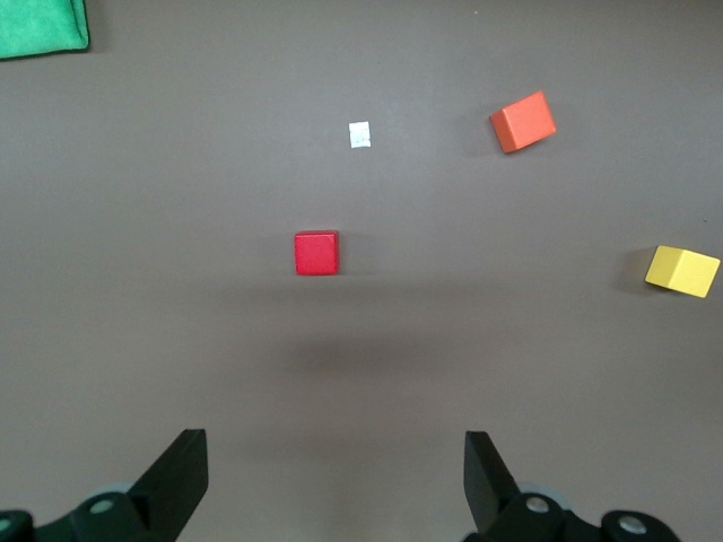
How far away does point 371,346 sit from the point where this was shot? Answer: 599 mm
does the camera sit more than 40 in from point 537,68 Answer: no
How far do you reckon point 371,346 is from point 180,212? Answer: 306 mm
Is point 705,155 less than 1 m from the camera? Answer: yes
